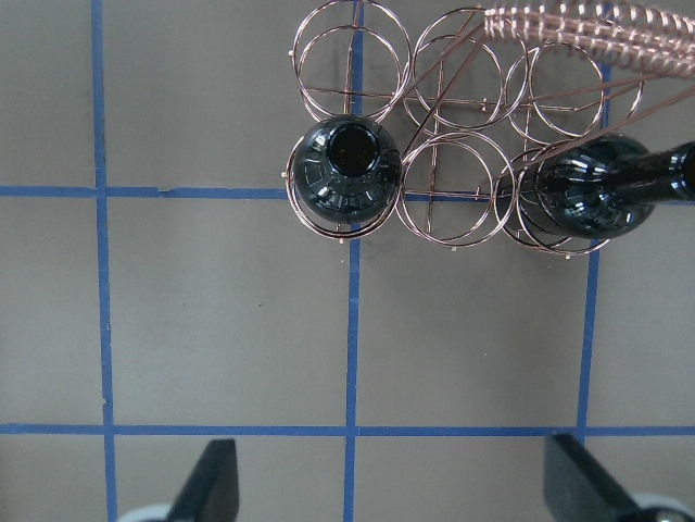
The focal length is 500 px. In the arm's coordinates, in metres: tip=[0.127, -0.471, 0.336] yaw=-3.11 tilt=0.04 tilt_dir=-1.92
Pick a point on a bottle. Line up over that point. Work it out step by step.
Bottle: at (345, 165)
Where the gripper would land: (358, 299)
Offset right in the picture ≈ -0.011 m
Offset up in the picture ≈ 0.099 m
Picture right, in the arm's axes = (cos(yaw), sin(yaw)) = (cos(-3.11), sin(-3.11)) = (-1.000, -0.032)
Picture up, in the arm's axes = (-sin(yaw), cos(yaw)) = (0.032, -1.000)
Move = offset right × picture right + offset up × picture up = -0.011 × (-1.000, -0.032) + 0.099 × (0.032, -1.000) = (0.014, -0.099) m
Target = tip + move = (0.127, -0.471) + (0.014, -0.099) = (0.141, -0.570) m
Distance to move = √(0.014² + (-0.099)²) = 0.100 m
Lined up to begin with (within 0.02 m)? 0.100 ≥ 0.02, so no
